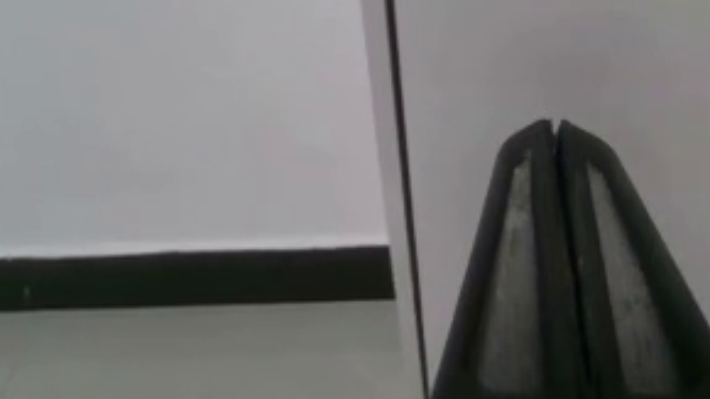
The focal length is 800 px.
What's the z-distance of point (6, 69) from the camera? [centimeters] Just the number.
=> 63.7
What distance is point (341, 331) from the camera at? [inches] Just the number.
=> 29.2
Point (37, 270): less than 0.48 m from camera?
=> No
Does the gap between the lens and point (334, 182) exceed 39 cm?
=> Yes
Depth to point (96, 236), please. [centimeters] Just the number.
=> 74.2
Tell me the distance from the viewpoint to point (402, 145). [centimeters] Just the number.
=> 31.9
